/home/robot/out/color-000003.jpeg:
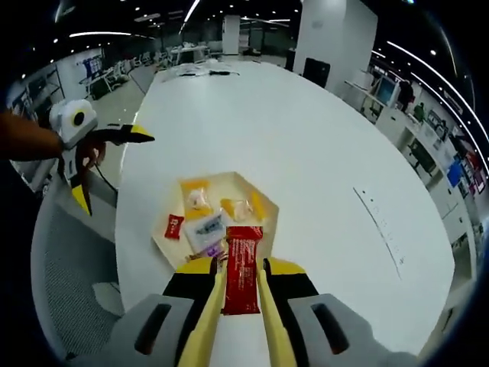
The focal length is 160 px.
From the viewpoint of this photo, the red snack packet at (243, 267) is 0.126 m away.
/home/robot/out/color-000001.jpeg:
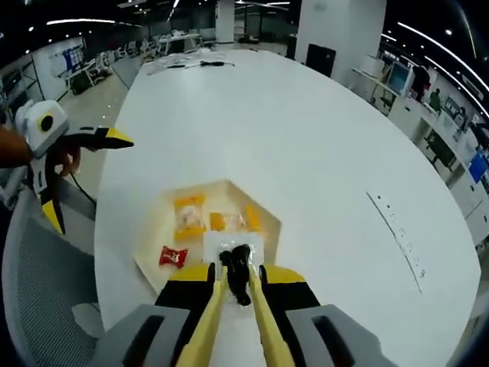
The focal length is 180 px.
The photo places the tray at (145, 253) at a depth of 0.226 m.
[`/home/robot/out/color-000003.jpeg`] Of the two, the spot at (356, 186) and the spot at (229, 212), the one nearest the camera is the spot at (229, 212).
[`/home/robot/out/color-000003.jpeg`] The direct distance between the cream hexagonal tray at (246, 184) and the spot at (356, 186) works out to 0.310 m.
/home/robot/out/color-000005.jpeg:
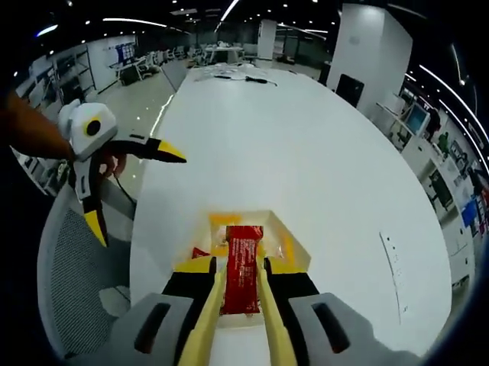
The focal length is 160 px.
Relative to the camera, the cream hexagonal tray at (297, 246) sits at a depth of 0.251 m.
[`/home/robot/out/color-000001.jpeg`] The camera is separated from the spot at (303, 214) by 0.306 m.
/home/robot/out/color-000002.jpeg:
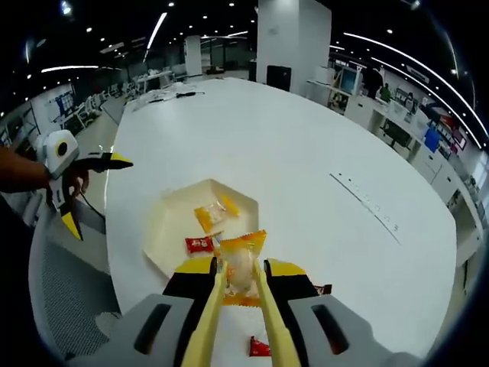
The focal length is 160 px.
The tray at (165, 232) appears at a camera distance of 0.275 m.
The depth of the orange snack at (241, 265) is 0.118 m.
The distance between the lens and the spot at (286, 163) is 0.430 m.
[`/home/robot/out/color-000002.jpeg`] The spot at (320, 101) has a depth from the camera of 2.277 m.
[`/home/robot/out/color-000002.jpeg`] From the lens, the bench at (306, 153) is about 0.469 m away.
